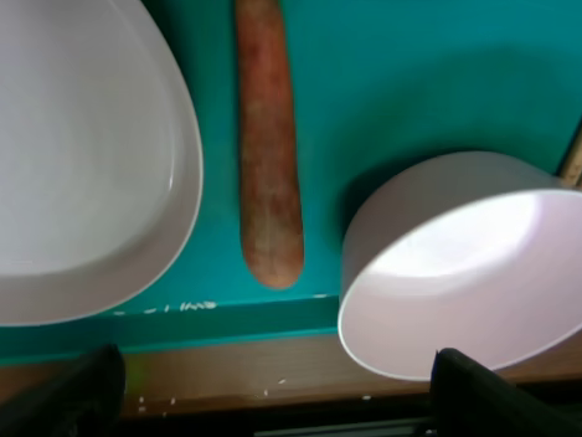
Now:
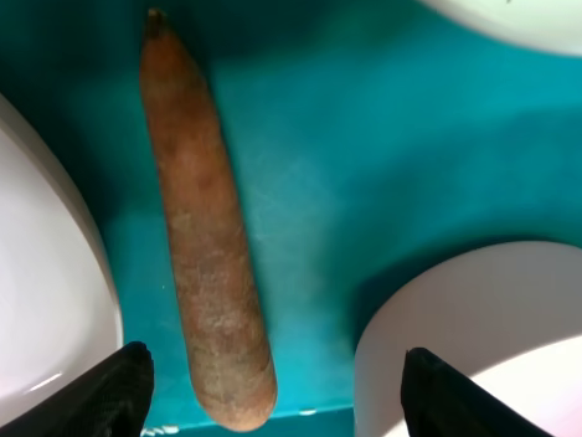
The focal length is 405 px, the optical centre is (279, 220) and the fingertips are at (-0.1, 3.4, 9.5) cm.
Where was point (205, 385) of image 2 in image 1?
[255, 243]
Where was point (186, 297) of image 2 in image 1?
[251, 169]
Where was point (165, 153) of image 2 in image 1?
[249, 54]
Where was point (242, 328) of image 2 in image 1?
[288, 197]
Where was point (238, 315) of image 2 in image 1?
[286, 186]
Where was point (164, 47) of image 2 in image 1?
out of view
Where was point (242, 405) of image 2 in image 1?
[282, 260]
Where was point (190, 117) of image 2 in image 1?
[270, 29]
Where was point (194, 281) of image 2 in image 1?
[258, 156]
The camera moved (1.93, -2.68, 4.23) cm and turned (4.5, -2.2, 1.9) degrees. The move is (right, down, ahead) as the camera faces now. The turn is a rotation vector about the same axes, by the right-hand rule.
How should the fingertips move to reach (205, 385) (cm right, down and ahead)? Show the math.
In image 1: (255, 243)
Lens distortion: small
Without the rotation = (255, 243) rotated by (-4.5, 2.2, -1.9) degrees = (272, 276)
Parallax in y = 276 - 385 = -109 px
Pixels from centre = 276 - 220 = 56 px
Depth = (focal length * move down - pixels from centre * move ahead) / parallax = (405 * (-2.68) - 56 * 4.23) / (-109) = (-1085.4 - 236.88) / (-109) = -1322.28 / (-109) = 12.1 cm
Right of the camera = (x - centre x) * depth / focal length = (205 - 279) * 12.1 / 405 = -2.2 cm
Down from the camera = (y - centre y) * depth / focal length = (385 - 220) * 12.1 / 405 = 4.9 cm
Offset = (right, down, depth) - fingertips = (-2.2, 4.9, 12.1) - (-0.1, 3.4, 9.5) = (-2.1, 1.5, 2.6) cm
Between the fingers? no
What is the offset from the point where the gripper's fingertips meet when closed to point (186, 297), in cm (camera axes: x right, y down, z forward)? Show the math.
In image 1: (251, 169)
Lens distortion: small
Without the rotation = (251, 169) rotated by (-4.5, 2.2, -1.9) degrees = (266, 202)
Parallax in y = 202 - 297 = -95 px
Pixels from centre = 202 - 220 = -18 px
Depth = (focal length * move down - pixels from centre * move ahead) / parallax = (405 * (-2.68) - (-18) * 4.23) / (-95) = (-1085.4 - (-76.14)) / (-95) = -1009.26 / (-95) = 10.6 cm
Right of the camera = (x - centre x) * depth / focal length = (186 - 279) * 10.6 / 405 = -2.4 cm
Down from the camera = (y - centre y) * depth / focal length = (297 - 220) * 10.6 / 405 = 2.0 cm
Offset = (right, down, depth) - fingertips = (-2.4, 2.0, 10.6) - (-0.1, 3.4, 9.5) = (-2.3, -1.4, 1.1) cm
Between the fingers? no
